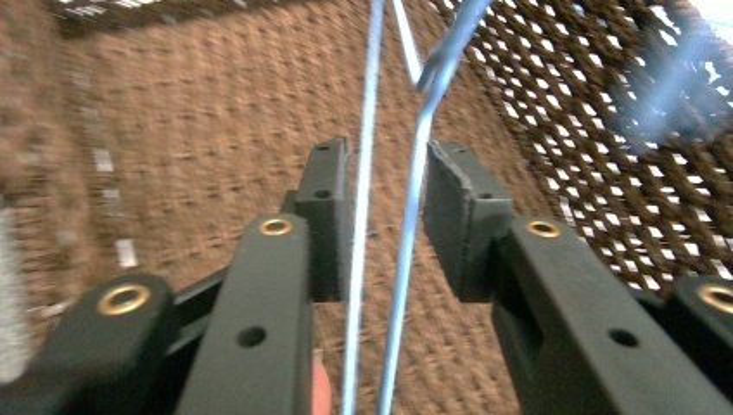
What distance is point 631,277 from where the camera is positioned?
0.664ft

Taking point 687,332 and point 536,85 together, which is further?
point 536,85

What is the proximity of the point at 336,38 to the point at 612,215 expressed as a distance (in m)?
0.201

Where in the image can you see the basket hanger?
(412, 215)

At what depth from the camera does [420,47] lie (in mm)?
266

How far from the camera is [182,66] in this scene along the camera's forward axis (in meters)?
0.219

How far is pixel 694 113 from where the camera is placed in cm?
15.5

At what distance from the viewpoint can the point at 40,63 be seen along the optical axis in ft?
0.533

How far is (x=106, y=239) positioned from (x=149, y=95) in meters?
0.086

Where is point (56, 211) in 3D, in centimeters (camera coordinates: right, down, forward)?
(-11.0, 0.2, 13.2)

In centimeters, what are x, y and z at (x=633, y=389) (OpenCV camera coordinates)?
(3.3, 2.2, 4.5)

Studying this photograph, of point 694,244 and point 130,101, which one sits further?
point 130,101

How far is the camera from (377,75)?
24.8 centimetres

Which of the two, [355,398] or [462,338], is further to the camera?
[462,338]

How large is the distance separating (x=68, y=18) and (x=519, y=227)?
26.8cm

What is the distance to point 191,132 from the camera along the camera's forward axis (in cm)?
20.5

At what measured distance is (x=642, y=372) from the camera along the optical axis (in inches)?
1.86

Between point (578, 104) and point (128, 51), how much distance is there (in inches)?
10.09
